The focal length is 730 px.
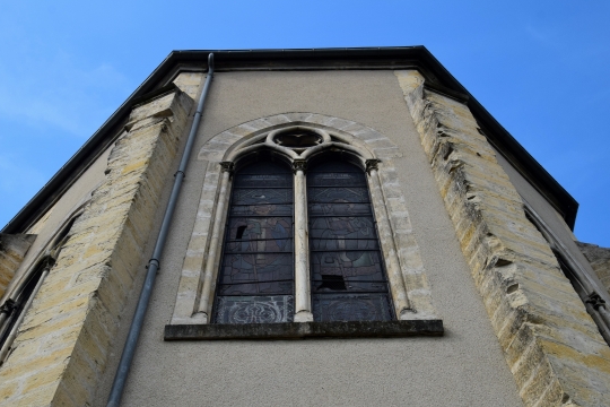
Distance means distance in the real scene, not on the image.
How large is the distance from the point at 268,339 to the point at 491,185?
2590 millimetres

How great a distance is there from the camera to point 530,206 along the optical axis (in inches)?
323

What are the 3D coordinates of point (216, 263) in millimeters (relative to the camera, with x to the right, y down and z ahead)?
(-702, 478, 5774)

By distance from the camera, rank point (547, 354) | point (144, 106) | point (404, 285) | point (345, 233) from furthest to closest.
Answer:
1. point (144, 106)
2. point (345, 233)
3. point (404, 285)
4. point (547, 354)

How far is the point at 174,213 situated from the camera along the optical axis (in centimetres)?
617

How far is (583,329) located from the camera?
4568mm

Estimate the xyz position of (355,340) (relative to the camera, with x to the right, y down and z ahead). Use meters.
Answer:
(0.32, 0.89, 4.72)

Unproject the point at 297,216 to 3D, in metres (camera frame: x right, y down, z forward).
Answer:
(-0.06, 0.11, 6.44)

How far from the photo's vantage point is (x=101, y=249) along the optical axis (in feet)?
16.8

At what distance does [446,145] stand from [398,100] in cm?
182

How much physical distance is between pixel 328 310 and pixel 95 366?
6.11ft

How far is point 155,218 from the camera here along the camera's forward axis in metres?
6.00

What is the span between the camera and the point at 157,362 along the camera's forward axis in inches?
179

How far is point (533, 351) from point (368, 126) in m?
3.98

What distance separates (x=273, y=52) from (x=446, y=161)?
3.73 m

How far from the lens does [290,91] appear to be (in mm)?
8793

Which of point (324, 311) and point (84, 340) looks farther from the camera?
point (324, 311)

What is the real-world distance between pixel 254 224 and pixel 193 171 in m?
0.87

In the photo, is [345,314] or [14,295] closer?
[345,314]

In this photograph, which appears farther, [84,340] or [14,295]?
[14,295]

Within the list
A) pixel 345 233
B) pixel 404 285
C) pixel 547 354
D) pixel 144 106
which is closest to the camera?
pixel 547 354

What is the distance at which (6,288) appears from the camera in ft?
25.7

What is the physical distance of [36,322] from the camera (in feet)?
14.9
